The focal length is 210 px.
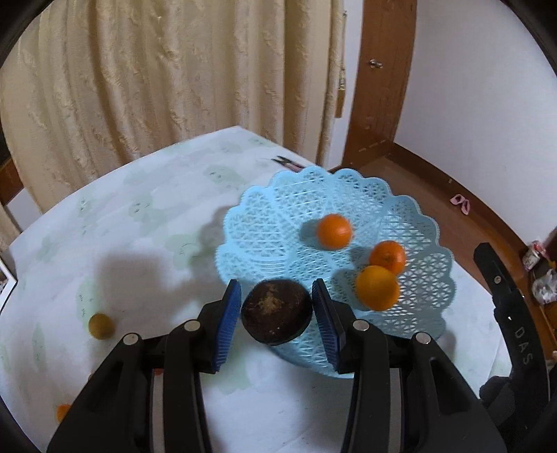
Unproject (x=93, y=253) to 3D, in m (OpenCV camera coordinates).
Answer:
(-0.248, 0.033, 0.211)

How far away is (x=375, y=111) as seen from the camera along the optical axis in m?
1.396

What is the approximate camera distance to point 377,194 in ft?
0.754

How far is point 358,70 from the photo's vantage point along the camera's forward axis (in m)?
0.990

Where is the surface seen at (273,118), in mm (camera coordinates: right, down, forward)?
(-12, -417, 732)

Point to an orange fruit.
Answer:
(63,411)

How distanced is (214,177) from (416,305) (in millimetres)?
315

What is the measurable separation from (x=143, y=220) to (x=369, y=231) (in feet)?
0.961

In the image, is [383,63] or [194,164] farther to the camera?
[383,63]

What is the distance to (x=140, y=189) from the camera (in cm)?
30.3

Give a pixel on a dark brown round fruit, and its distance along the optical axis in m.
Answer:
(276, 312), 0.101 m

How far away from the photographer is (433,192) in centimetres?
169.5

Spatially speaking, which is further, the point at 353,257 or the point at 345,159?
the point at 345,159

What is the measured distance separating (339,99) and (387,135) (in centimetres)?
115.7

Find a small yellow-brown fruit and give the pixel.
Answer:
(101, 326)

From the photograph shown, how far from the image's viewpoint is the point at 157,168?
1.124 feet

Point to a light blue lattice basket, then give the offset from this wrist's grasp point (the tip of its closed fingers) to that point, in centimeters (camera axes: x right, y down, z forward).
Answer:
(279,216), offset (0.3, -4.9, 9.9)

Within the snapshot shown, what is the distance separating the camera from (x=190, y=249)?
0.226 meters

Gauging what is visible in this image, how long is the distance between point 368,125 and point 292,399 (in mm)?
1799

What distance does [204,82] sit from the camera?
55.0cm

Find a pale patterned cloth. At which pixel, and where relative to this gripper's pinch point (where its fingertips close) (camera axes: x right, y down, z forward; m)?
(122, 227), offset (-0.217, -0.039, 0.114)

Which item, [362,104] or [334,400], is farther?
[362,104]
